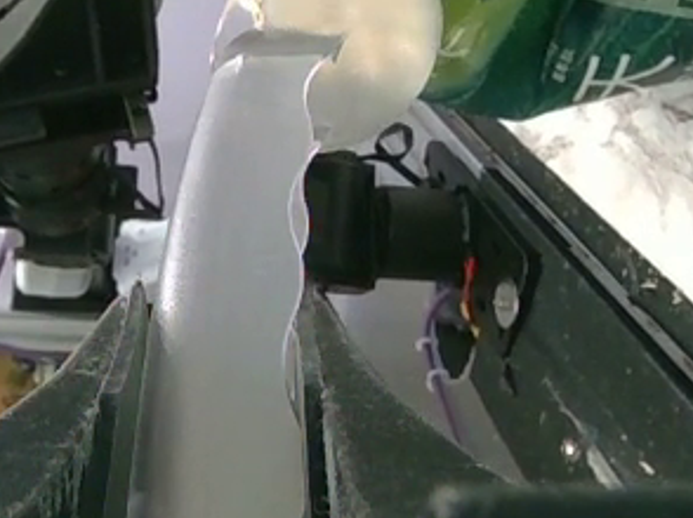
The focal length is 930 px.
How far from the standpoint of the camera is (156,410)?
4.74 inches

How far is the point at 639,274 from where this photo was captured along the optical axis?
1.451 ft

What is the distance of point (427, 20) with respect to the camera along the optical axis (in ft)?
0.61

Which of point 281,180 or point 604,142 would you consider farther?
point 604,142

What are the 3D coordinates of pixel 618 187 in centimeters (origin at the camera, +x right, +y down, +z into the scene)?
(13.1, -3.6, 45.9)

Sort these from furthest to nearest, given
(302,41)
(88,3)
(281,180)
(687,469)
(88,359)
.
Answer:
1. (687,469)
2. (88,3)
3. (302,41)
4. (281,180)
5. (88,359)

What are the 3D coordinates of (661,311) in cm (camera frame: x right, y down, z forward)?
(13.9, 2.3, 42.5)

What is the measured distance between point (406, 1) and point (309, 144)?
45mm

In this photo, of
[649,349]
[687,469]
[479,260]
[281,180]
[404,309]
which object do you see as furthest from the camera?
[404,309]

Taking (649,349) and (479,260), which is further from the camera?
(479,260)

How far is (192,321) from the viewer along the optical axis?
0.420ft

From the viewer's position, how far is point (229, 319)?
129 mm

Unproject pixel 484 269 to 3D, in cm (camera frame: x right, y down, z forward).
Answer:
(8.6, 0.6, 59.6)

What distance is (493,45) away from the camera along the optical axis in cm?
32.1

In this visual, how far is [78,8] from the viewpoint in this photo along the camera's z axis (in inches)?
13.55

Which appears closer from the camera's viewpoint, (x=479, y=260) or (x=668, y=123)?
(x=668, y=123)

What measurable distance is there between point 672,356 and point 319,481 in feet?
1.13

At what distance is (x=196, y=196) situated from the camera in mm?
146

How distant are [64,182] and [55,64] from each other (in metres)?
0.09

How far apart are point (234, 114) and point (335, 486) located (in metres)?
0.09

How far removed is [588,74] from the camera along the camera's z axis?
0.34 m

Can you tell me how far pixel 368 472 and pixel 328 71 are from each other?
10.7cm

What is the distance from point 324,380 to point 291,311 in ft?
0.09
